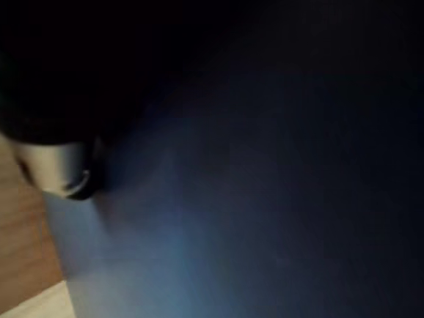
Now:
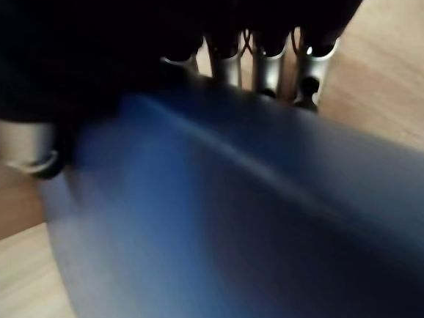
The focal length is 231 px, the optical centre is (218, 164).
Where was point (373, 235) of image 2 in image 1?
on the gripper
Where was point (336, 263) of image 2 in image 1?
on the gripper
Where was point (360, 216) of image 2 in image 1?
on the gripper
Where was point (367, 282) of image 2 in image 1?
on the gripper
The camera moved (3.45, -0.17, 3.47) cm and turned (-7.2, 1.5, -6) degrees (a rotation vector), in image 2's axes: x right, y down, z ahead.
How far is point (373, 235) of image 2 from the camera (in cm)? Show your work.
Match in image 1: it moves with the camera, so can't triangulate
Depth ~ 3.8 cm
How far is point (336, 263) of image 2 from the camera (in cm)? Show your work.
Match in image 1: it moves with the camera, so can't triangulate
Depth ~ 4.1 cm
